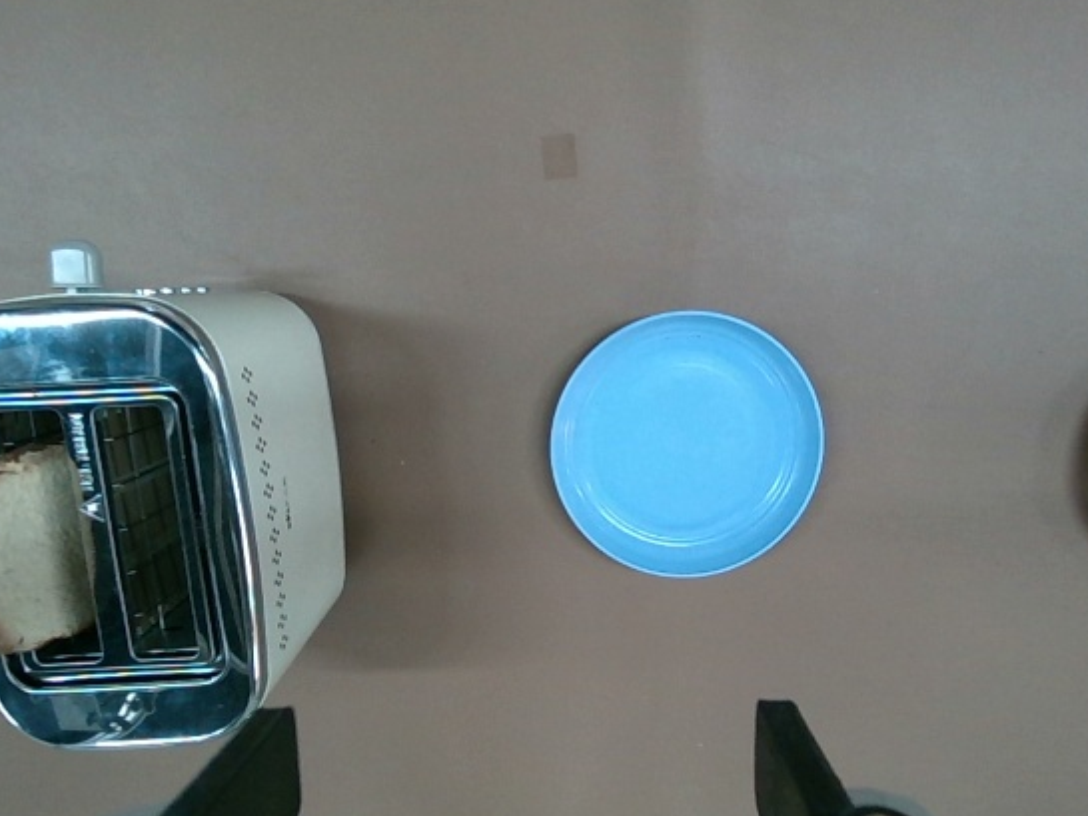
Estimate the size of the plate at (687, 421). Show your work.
Actual size ≈ 19.9 cm
Edge pixels: (551, 444), (823, 444)
Apparent size = 823 − 551 = 272 px
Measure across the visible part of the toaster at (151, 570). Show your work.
Actual size ≈ 24.7 cm
Edge pixels: (114, 292), (175, 743)
Apparent size = √((175 − 114)² + (743 − 292)²) = 455 px
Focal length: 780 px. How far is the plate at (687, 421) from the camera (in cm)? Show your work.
Distance = focal length × actual size / apparent size = 780 × 19.9 / 272 = 57.1 cm
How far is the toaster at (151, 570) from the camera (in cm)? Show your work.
Distance = focal length × actual size / apparent size = 780 × 24.7 / 455 = 42.3 cm
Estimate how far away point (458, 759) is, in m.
0.63
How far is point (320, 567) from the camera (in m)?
0.52
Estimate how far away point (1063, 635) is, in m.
0.62
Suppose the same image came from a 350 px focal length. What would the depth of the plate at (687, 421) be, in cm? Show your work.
Distance = focal length × actual size / apparent size = 350 × 19.9 / 272 = 25.6 cm
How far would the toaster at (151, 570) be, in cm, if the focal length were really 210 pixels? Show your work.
Distance = focal length × actual size / apparent size = 210 × 24.7 / 455 = 11.4 cm
